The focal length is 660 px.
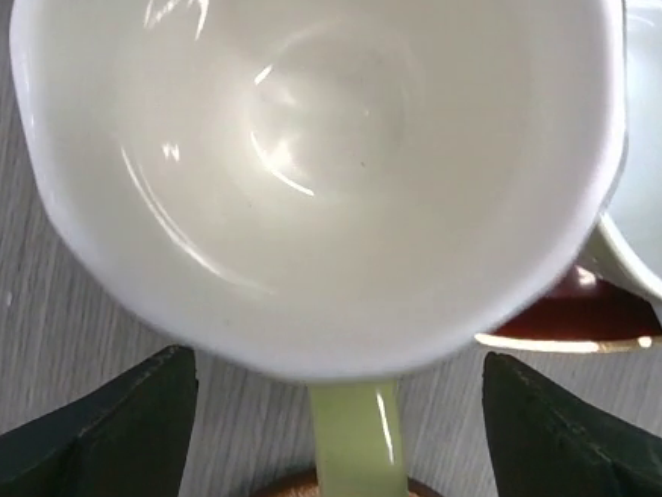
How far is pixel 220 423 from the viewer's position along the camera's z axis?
21.6 centimetres

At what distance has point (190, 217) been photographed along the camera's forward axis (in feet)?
0.339

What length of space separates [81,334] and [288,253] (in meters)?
0.132

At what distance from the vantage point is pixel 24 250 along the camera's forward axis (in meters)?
0.208

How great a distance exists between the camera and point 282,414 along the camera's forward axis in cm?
21.6

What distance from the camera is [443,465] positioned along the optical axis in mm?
219

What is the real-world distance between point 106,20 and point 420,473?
17.6 centimetres

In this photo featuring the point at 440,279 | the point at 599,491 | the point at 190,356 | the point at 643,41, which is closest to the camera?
the point at 599,491

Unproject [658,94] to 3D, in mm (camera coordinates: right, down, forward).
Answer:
(99, -46, 196)

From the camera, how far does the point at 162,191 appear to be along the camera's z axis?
0.336 feet

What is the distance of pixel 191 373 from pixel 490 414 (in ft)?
0.213

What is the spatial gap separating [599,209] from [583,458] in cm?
3.4

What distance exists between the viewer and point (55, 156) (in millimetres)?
91

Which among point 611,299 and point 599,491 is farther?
point 611,299

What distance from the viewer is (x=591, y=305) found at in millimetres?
197

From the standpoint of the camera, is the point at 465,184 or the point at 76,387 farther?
the point at 76,387

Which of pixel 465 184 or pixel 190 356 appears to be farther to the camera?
pixel 190 356

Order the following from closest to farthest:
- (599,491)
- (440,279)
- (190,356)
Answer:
(599,491), (440,279), (190,356)

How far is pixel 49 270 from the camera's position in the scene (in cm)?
20.9

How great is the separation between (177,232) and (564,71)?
6.1 centimetres

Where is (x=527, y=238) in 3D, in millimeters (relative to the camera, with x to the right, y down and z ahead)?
(28, -1, 93)

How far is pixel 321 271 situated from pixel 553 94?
43 mm

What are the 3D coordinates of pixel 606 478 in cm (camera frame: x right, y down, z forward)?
(3.3, 2.7, 7.5)
